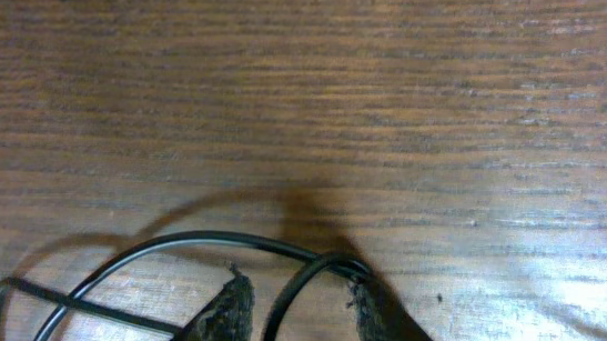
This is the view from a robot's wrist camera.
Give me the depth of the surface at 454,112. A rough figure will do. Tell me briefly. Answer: Roughly 10 cm from the viewpoint.
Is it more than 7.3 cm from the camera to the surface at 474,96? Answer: yes
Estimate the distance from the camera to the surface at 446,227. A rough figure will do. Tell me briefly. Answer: Around 11 cm.
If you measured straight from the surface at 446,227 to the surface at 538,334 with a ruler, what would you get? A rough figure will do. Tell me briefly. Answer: Around 5 cm.
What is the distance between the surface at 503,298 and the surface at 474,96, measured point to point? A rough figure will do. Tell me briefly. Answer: Around 6 cm, point to point.
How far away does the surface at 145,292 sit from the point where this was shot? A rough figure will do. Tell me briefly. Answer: 12 cm or so.
